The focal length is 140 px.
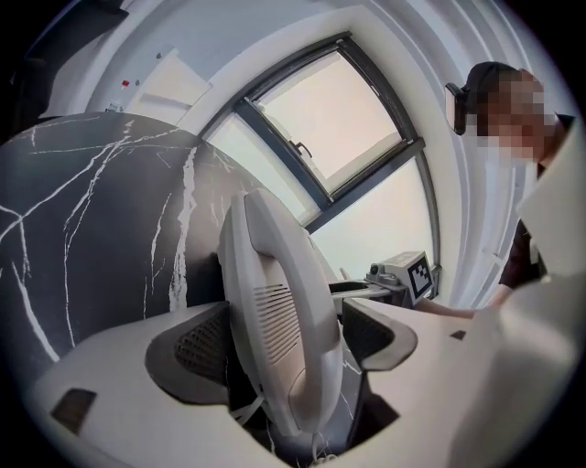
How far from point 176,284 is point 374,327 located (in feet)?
0.460

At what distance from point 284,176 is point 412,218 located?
1220 mm

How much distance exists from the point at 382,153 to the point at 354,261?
3.131 ft

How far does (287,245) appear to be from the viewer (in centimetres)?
11.3

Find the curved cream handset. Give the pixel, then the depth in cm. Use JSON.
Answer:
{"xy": [317, 320], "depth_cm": 6.9}

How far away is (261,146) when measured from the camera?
0.779 m

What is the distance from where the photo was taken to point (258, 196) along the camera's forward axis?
124mm

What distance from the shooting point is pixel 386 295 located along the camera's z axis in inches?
6.33

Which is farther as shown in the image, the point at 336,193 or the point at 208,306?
the point at 336,193

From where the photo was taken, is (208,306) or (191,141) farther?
(191,141)

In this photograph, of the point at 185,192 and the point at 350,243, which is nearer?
the point at 185,192

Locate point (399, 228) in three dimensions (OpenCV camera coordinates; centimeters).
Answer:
(100.8, -5.7, 108.7)

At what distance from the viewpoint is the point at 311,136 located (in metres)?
0.775

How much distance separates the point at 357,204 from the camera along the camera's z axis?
978 mm

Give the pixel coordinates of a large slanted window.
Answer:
(340, 119)

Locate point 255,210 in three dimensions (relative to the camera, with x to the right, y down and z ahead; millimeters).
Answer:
(-32, -22, 124)

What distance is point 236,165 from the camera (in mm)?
419

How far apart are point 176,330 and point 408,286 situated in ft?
0.833

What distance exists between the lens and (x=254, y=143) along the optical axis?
771 mm
